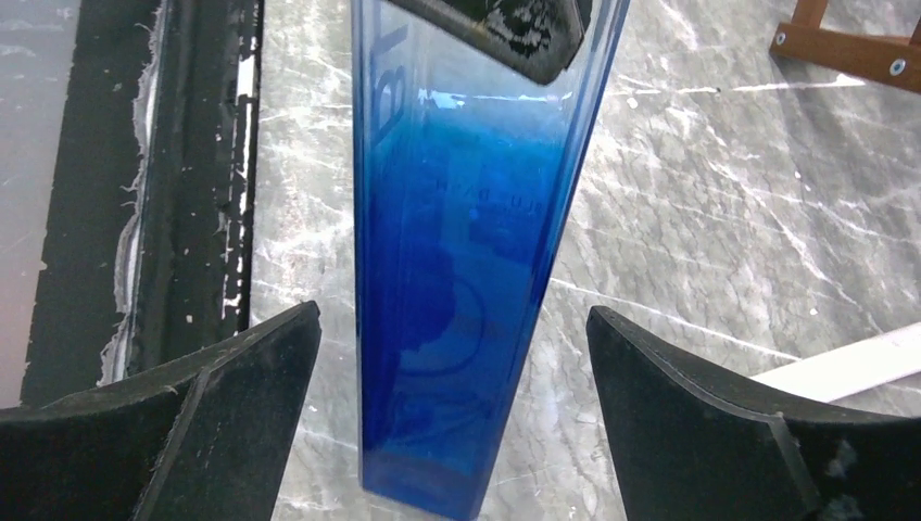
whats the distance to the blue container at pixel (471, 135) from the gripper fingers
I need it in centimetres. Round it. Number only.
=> 6
